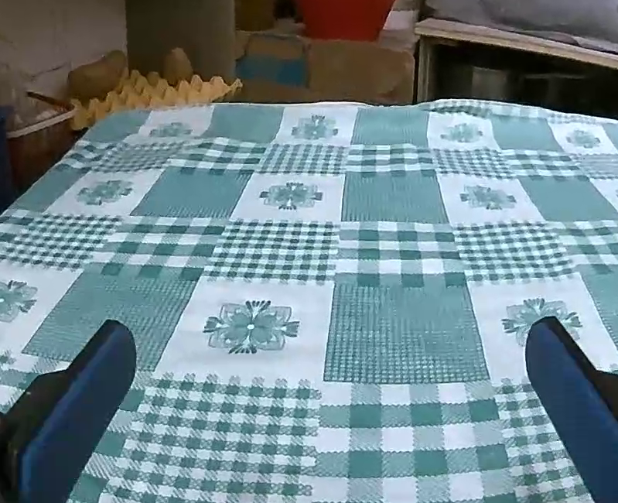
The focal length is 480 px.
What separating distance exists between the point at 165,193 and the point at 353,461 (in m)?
0.270

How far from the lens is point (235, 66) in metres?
0.861

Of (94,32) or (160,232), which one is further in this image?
(94,32)

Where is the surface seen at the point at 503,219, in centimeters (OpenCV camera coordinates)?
(14.6, -2.2, 34.0)

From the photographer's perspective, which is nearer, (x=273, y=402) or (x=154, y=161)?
(x=273, y=402)

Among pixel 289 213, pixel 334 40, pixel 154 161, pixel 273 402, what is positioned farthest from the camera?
pixel 334 40

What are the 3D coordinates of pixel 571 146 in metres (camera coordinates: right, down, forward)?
(0.302, -0.113, 0.479)

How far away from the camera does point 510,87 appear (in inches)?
36.47

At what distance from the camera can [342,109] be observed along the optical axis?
1.679 ft

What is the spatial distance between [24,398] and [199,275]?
0.211m

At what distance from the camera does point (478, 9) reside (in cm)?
93.4

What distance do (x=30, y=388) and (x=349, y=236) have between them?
26.0 cm

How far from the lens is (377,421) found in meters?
0.197

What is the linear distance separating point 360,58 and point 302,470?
750 mm

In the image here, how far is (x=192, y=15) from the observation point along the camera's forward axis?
0.828 m

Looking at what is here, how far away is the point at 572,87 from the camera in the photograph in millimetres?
997

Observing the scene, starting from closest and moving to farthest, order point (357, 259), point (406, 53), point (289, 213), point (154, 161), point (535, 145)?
1. point (357, 259)
2. point (289, 213)
3. point (154, 161)
4. point (535, 145)
5. point (406, 53)

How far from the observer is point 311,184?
0.393 meters

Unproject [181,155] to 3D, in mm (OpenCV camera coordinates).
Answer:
(-122, -89, 437)

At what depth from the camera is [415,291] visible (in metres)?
0.273

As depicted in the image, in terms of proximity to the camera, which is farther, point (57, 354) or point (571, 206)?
point (571, 206)

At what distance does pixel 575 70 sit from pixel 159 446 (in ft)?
3.545

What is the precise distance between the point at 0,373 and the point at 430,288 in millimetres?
244
